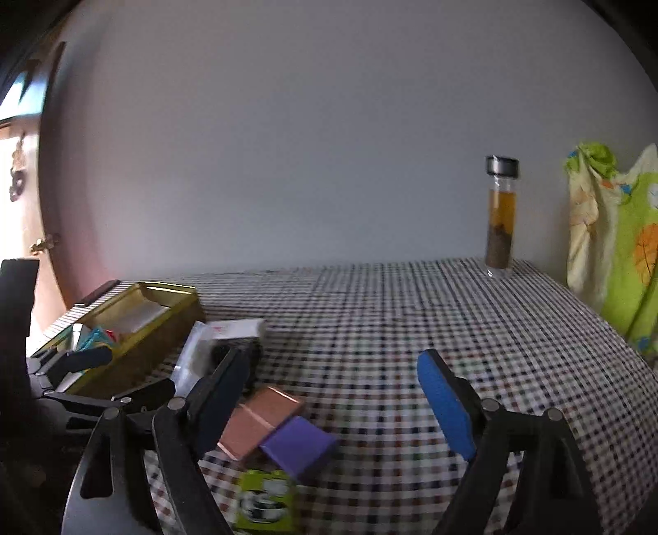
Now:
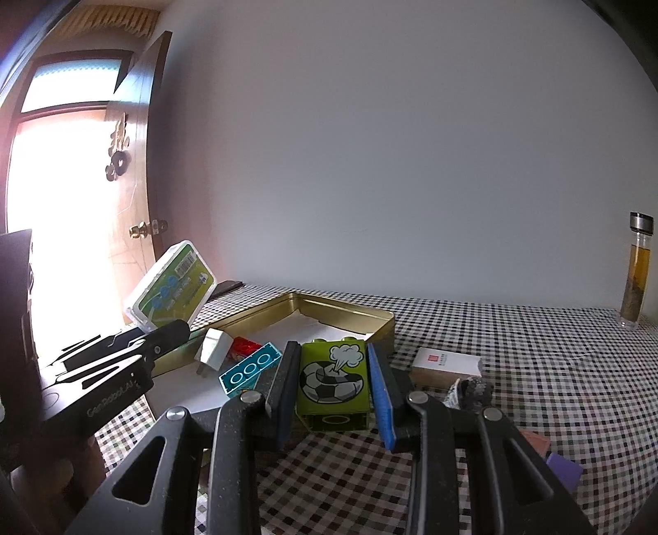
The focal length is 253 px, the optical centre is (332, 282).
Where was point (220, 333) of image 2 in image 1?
[81, 326]
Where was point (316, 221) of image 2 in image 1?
[165, 213]
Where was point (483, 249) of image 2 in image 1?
[308, 215]
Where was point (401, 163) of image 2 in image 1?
[226, 148]
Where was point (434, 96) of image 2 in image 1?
[259, 77]
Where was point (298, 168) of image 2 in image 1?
[149, 167]
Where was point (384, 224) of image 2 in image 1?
[217, 206]
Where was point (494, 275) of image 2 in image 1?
[324, 238]
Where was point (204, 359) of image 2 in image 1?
[73, 348]
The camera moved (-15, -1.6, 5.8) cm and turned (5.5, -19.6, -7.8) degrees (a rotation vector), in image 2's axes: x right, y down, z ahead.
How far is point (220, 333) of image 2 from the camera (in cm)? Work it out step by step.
In image 1: (81, 326)
Lens distortion: too large to triangulate
Depth ≈ 28.0 cm
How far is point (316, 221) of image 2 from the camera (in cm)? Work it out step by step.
In image 1: (165, 213)
Lens distortion: too large to triangulate
Depth ≈ 55.4 cm
